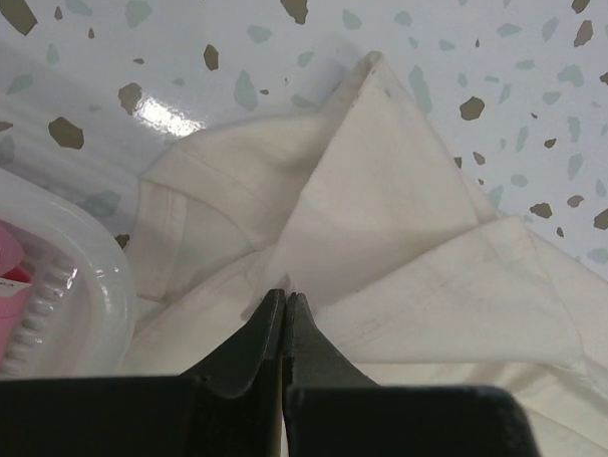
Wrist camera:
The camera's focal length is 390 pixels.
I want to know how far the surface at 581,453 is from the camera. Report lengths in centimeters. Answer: 30.4 centimeters
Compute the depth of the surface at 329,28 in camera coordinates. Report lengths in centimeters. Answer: 23.5 centimeters
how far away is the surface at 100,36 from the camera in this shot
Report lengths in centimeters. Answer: 21.1 centimeters
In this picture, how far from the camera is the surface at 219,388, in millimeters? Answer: 66 millimeters
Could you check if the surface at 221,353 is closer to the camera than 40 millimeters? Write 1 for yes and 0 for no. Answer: 0
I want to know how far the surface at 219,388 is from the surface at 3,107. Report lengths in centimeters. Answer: 21.9 centimeters
